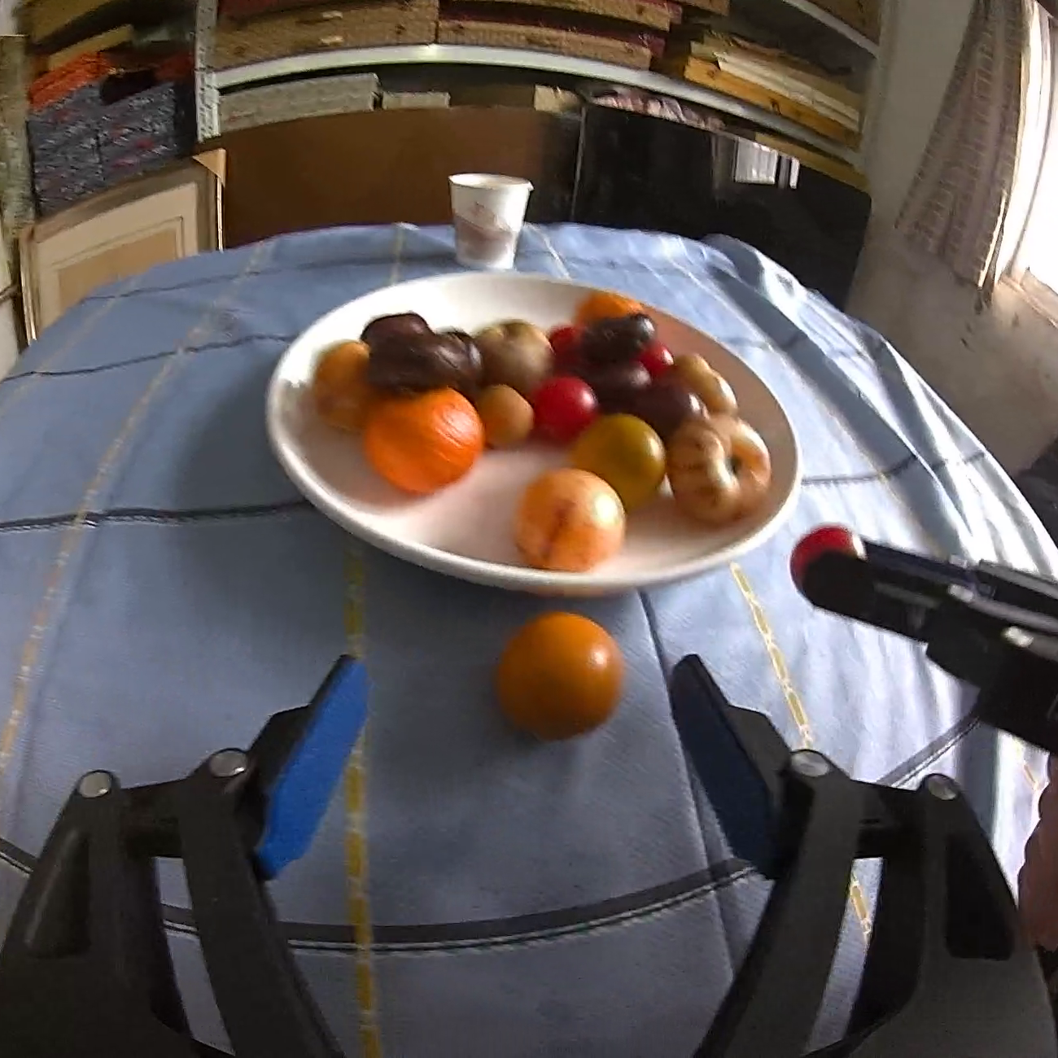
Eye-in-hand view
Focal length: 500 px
**To push the paper cup toward the small red fruit at [823, 544], should I put my hand on the left or right side of the paper cup, as seen from the camera?
A: right
B: left**
B: left

**In a copy of this image mirrored left-to-right, is the small red fruit at [823, 544] to the right or left of the paper cup?
A: left
B: right**
A: left

**Taking min over x of the image's centre point and the white plate at [298, 456], which would be picked, the centre or the object?
A: the centre
B: the object**
B: the object

**Suppose both were swapped for identical balls at the same spots. Which ball would appear larger, the orange fruit at [560, 674] or the paper cup?
A: the paper cup
B: the orange fruit**
B: the orange fruit

